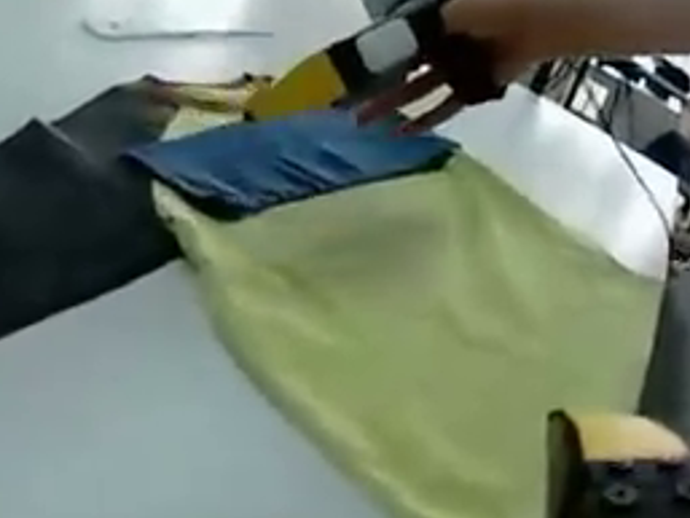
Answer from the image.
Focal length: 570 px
Which of the spot at (433,436) and the spot at (661,12) is at the front, depth-wise?
the spot at (433,436)
Between the spot at (503,28) and the spot at (20,199), what's closest to the camera?
the spot at (20,199)
Looking at this photo, would you say the spot at (22,111) is nearer to the camera than the spot at (675,76)? True or false?
true
